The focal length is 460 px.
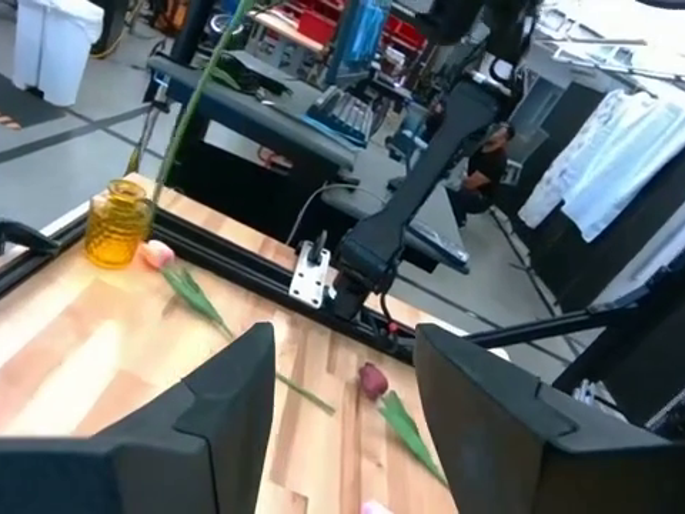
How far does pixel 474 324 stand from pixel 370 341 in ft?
8.348

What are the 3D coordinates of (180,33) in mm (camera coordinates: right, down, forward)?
(-331, -455, 918)

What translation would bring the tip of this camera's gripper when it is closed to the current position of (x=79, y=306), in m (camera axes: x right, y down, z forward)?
(-0.290, 0.034, 0.373)

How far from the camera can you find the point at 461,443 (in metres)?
0.083

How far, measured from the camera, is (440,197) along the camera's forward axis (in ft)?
4.542

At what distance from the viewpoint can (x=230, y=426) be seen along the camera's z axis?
0.064 m

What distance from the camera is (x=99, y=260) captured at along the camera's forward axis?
1.801 ft

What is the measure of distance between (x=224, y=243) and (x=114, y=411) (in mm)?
334

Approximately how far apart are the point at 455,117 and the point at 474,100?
0.031 meters

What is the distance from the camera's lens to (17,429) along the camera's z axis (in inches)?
13.74

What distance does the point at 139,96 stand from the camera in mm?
3543

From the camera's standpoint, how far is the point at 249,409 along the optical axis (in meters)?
0.075

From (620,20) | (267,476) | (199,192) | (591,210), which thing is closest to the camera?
(267,476)

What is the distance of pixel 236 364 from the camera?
0.260ft

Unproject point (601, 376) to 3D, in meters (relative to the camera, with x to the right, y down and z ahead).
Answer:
(0.370, 0.172, 0.689)

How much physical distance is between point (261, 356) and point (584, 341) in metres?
4.107

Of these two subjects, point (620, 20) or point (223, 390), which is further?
point (620, 20)

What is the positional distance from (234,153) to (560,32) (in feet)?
16.288

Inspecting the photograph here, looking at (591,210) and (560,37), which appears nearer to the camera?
(591,210)

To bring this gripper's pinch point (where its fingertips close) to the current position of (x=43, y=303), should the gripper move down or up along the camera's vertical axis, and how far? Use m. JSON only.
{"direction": "down", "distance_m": 0.029}

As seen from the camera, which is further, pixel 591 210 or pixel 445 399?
pixel 591 210

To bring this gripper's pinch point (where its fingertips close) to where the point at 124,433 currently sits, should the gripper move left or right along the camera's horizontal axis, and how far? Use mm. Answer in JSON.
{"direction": "left", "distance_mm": 29}

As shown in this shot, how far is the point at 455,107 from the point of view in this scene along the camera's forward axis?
0.625 metres

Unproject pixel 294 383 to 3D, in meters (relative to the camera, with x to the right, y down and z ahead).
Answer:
(-0.058, 0.152, 0.553)

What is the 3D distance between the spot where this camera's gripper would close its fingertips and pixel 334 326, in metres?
0.584

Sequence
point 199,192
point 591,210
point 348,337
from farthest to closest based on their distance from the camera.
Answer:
point 591,210
point 199,192
point 348,337

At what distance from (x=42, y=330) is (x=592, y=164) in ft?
15.834
